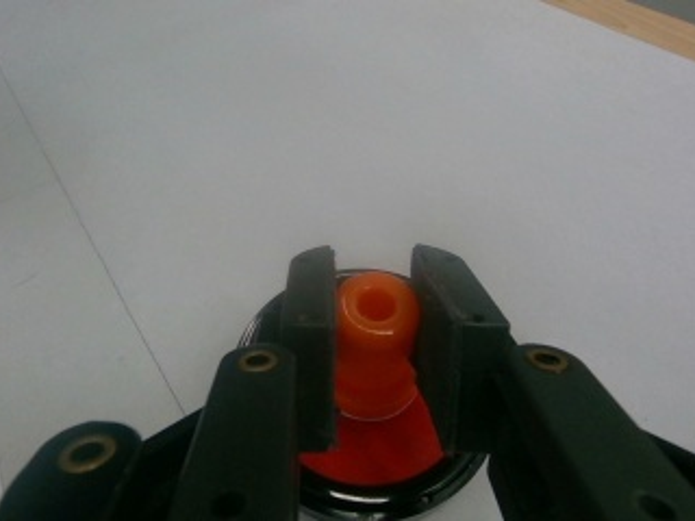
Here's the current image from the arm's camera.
In three-dimensional space, how far apart are the orange knob near (x=374, y=315) and the spot at pixel (x=626, y=111)? I need it in inches. Just the number.
7.6
For this image, determine the depth of the orange knob near (x=374, y=315). I need it in inches. Just the number.
3.8
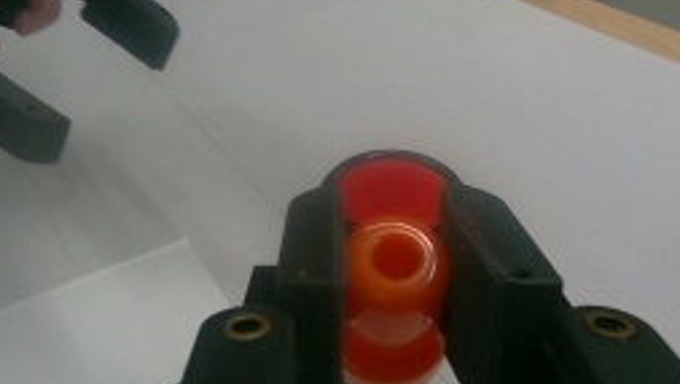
In three-dimensional space, how far apart are the spot at pixel (x=302, y=232) and the orange stamp near (x=391, y=269)? I need it in inches. Just the number.
0.7
For this image, determine the depth of the orange stamp near (x=391, y=269). I need it in inches. Just the number.
3.8
